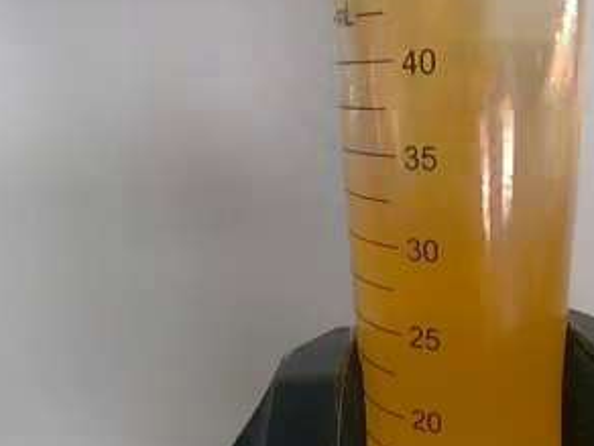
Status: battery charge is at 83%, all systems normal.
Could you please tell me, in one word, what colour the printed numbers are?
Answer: Black
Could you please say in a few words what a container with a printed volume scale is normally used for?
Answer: Measuring and holding liquids
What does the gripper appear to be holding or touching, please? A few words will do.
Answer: A graduated tube
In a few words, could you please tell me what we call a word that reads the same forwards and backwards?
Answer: A palindrome
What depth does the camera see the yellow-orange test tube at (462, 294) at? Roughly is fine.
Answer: 3 in or so.
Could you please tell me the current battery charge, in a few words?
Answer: 83%
